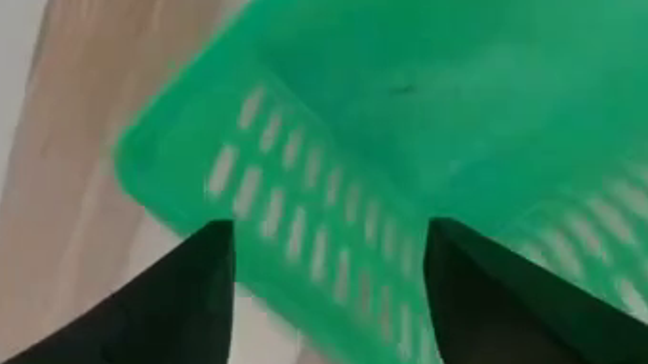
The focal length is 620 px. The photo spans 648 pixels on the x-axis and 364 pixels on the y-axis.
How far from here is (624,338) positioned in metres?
0.068

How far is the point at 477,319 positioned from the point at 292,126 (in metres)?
0.083

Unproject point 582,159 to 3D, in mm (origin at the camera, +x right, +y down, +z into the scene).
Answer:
(71, -7, 178)

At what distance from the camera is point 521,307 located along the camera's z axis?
75 millimetres

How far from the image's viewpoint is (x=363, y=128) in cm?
16.3

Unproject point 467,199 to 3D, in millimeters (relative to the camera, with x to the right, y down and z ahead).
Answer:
(39, 4, 176)

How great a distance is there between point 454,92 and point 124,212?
92mm

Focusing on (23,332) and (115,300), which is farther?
(23,332)

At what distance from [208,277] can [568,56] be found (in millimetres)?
124

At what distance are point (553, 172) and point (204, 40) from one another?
102 mm

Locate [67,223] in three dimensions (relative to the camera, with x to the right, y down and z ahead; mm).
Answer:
(-67, 11, 158)

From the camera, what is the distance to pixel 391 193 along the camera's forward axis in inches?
6.75

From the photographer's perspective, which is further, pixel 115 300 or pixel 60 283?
pixel 60 283

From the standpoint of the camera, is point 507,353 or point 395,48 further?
point 395,48

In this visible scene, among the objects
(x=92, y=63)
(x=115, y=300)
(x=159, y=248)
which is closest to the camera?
(x=115, y=300)

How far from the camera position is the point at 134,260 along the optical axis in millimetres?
165

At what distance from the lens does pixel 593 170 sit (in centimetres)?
18.0

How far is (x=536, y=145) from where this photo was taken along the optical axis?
0.173 m

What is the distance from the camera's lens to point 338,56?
15.5 cm

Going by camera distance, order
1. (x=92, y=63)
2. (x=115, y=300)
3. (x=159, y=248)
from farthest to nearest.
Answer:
(x=159, y=248)
(x=92, y=63)
(x=115, y=300)

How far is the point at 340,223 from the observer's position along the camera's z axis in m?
0.168

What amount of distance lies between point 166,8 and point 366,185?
7.0 centimetres

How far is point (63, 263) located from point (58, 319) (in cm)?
1.7
